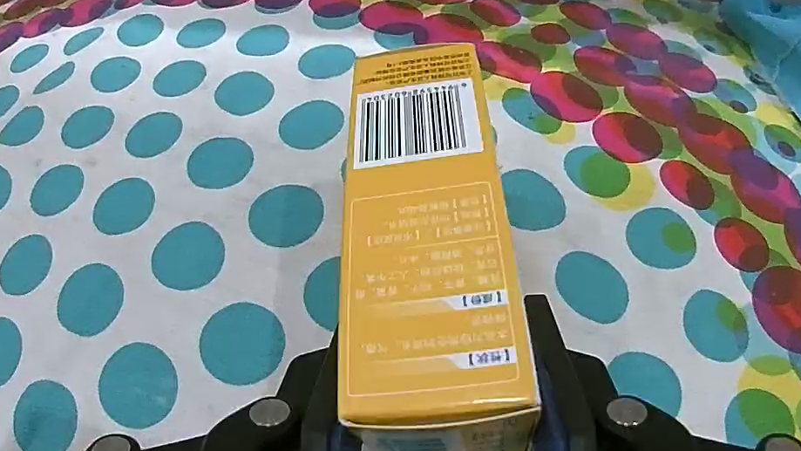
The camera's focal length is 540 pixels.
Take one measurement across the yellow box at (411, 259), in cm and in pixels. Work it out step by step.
True size ≈ 2.8 cm
Edge pixels: (342, 264), (512, 253)
Size in pixels = √((512 - 342)² + (264 - 253)²) = 170 px
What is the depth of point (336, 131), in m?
0.190
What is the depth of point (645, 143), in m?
0.198
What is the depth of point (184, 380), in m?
0.123
